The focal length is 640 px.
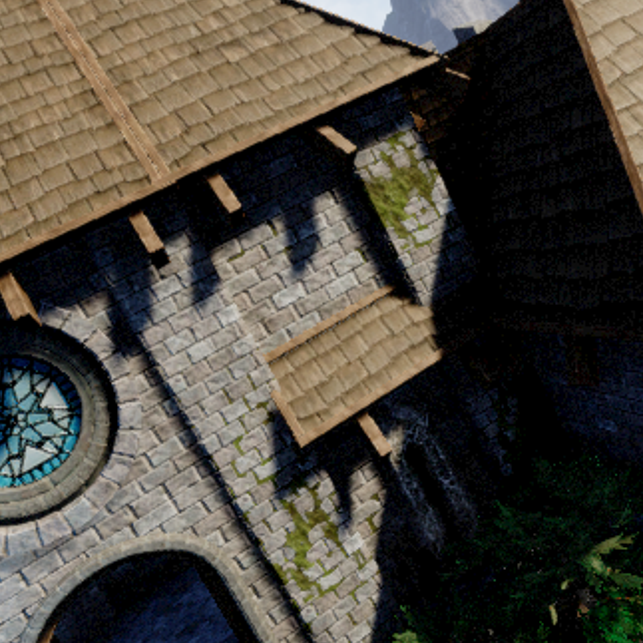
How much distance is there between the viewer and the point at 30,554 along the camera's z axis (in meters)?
6.63

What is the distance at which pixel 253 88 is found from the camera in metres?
6.93

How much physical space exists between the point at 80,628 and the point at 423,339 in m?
8.74

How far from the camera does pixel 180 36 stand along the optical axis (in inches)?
287

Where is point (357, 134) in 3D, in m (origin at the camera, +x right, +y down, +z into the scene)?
(0.43, -2.17, 7.22)

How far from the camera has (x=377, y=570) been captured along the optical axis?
7545 millimetres

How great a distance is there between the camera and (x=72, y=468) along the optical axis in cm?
682

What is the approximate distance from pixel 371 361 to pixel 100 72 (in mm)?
4355

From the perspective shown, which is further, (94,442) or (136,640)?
(136,640)

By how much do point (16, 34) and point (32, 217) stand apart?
2.63 metres

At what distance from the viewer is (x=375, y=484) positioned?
7.70m

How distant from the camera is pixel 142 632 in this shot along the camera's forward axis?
11297 mm

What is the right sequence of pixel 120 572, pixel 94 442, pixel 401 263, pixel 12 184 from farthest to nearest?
pixel 120 572, pixel 401 263, pixel 94 442, pixel 12 184

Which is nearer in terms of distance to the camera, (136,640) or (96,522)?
(96,522)

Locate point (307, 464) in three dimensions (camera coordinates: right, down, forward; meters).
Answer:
(-0.13, 1.58, 7.24)

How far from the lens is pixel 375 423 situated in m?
7.62

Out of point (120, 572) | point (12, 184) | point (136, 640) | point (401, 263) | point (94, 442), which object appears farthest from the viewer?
point (120, 572)

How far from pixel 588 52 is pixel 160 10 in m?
4.90

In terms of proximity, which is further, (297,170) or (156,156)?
(297,170)

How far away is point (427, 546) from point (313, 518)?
5.13 ft

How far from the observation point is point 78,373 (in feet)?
22.3

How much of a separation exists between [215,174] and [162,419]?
8.58 ft

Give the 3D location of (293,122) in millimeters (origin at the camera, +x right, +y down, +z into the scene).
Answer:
(-274, -2113, 6644)
